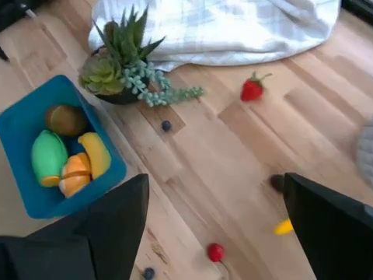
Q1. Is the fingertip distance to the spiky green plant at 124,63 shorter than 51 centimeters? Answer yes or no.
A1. Yes.

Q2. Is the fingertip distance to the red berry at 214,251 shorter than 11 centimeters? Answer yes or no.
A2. No.

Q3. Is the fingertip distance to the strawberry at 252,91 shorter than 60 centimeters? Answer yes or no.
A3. Yes.

